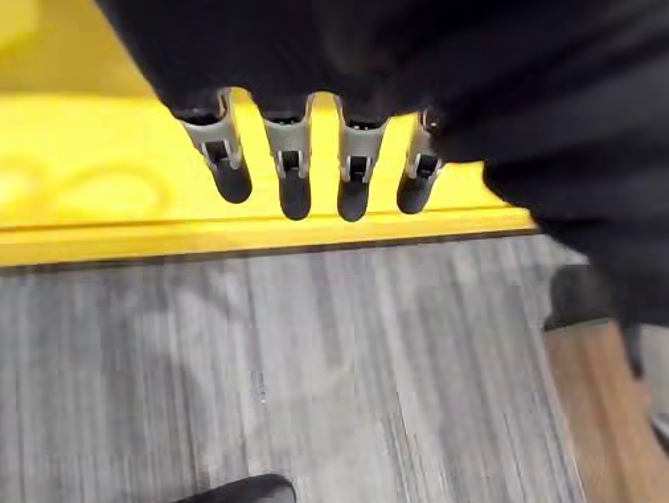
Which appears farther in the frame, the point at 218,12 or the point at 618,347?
the point at 618,347

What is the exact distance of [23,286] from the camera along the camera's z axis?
508 millimetres

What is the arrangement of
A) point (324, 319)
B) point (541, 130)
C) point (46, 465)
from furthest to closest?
point (324, 319), point (46, 465), point (541, 130)

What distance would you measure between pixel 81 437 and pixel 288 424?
0.842ft

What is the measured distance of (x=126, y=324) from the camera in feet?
1.741

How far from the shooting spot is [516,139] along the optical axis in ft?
0.223

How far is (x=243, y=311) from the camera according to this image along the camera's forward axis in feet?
1.910

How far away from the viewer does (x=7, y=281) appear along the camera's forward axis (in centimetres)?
50.4

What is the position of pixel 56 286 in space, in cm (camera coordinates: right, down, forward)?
(-35.8, 4.6, 52.0)

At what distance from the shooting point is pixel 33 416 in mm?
467

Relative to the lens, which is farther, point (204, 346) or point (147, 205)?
point (204, 346)

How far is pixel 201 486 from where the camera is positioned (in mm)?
498

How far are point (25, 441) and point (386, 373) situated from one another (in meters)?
0.471

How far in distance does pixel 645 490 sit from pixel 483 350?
0.291m

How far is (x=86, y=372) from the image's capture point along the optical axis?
1.637 feet

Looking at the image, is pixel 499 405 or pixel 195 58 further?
pixel 499 405

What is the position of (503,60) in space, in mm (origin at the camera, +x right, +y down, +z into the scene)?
(22, -25, 59)

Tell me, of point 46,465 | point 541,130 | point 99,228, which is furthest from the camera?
point 46,465

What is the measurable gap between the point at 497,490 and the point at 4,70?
0.786 m

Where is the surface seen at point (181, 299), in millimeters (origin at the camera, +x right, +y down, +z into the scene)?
(-212, 68, 562)

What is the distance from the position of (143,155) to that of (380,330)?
41.1 cm

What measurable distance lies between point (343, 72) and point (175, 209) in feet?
1.079

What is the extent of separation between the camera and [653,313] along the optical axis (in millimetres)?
126
